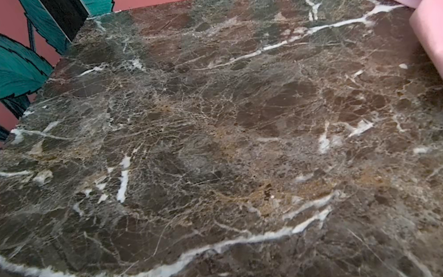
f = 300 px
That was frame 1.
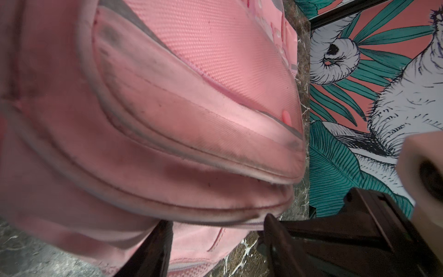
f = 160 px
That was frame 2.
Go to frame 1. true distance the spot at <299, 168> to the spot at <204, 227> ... 71 millimeters.
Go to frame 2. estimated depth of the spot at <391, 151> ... 510 millimeters.
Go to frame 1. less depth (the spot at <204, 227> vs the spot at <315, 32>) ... The spot at <204, 227>.
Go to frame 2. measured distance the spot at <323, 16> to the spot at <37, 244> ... 890 millimeters.
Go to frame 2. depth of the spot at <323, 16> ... 599 millimeters.
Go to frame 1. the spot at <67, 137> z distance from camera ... 290 millimeters.
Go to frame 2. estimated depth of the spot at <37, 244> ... 127 millimeters.
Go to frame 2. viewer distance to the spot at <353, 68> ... 566 millimeters.
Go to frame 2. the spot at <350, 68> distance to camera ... 571 millimeters.
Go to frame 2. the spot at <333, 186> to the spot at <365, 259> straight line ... 674 millimeters.
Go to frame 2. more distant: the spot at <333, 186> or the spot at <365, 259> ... The spot at <333, 186>.
